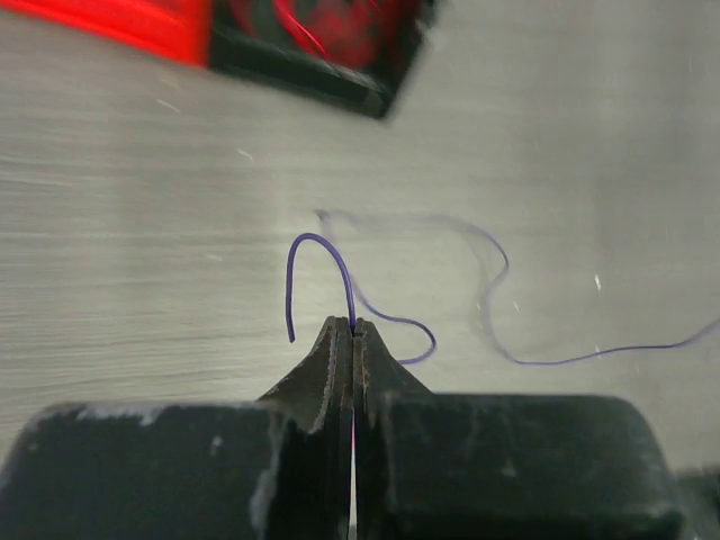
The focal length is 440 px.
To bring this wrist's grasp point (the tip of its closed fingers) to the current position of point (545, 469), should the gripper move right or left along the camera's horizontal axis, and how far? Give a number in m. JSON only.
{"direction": "right", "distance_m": 0.016}

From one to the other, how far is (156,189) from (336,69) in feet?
0.46

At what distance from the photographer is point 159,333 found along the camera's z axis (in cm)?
29.8

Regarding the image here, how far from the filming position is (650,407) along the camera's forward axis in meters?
0.41

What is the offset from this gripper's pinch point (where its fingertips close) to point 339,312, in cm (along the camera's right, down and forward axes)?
(-1.3, 1.1, 17.8)

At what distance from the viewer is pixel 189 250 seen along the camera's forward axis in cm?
29.7

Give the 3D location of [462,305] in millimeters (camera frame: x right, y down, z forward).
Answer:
(81, 26, 351)

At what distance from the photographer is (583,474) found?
3.1 centimetres

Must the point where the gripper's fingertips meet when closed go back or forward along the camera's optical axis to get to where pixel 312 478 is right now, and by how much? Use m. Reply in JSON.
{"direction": "back", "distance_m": 0.094}

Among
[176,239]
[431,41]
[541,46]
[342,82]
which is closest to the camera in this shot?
[342,82]

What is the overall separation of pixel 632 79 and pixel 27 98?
0.44 meters

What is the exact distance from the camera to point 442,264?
343mm

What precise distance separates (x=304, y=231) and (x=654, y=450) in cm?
29.2

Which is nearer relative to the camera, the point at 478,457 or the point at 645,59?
the point at 478,457

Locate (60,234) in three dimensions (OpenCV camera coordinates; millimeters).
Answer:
(-191, -24, 277)

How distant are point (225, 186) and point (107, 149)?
75mm

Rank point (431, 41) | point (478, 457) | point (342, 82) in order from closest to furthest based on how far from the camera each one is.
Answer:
point (478, 457), point (342, 82), point (431, 41)

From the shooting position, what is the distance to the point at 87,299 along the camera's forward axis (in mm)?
285

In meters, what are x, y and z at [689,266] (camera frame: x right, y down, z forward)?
(0.301, -0.006, 0.401)

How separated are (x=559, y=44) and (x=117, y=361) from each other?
40.3cm

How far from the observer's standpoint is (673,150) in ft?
1.25

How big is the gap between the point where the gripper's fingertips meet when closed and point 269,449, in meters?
0.12

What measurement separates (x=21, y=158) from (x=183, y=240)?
0.10m

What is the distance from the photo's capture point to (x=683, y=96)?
0.38m

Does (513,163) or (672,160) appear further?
(672,160)

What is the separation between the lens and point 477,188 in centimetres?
34.2
